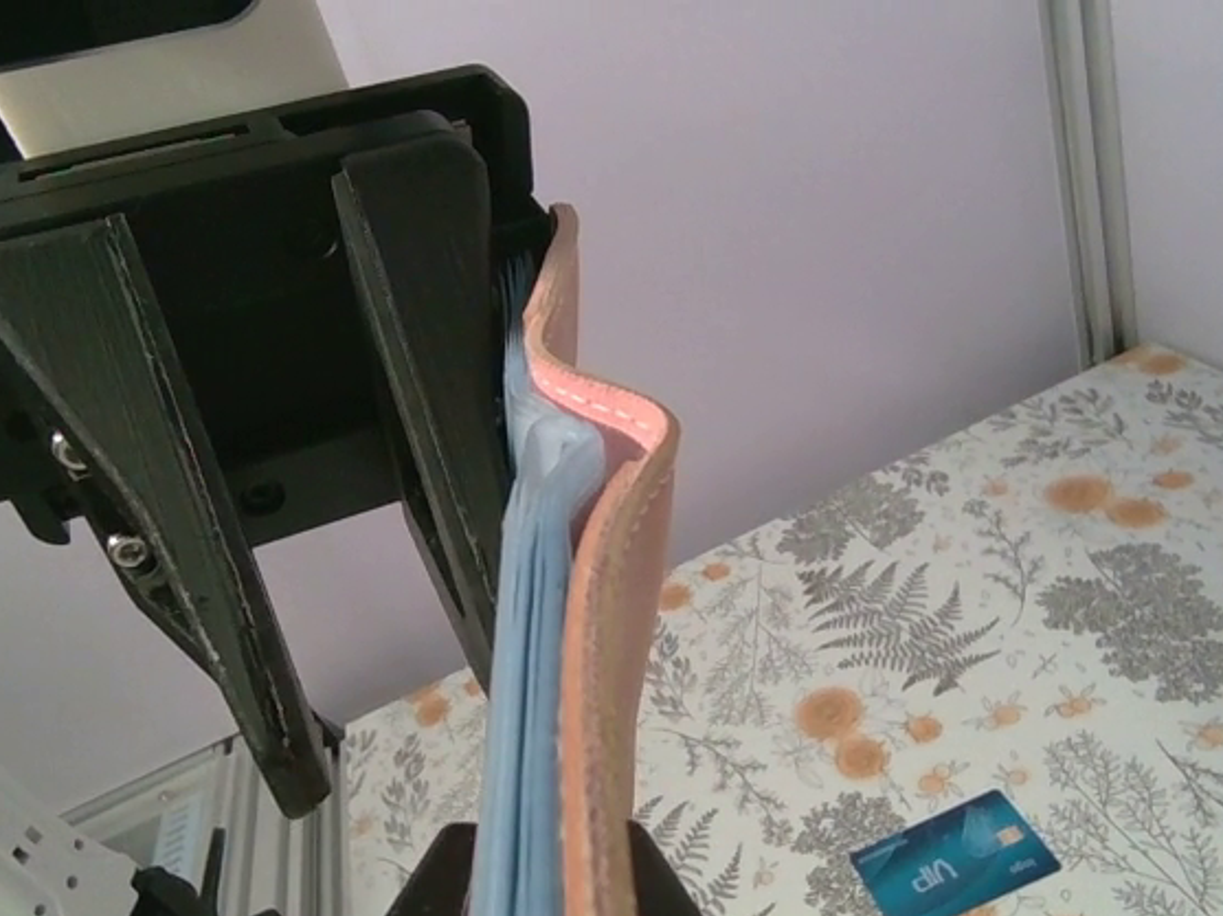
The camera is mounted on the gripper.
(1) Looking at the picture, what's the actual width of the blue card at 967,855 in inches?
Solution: 1.8 inches
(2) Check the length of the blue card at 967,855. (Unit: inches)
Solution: 3.3 inches
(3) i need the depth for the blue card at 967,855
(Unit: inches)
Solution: 18.4 inches
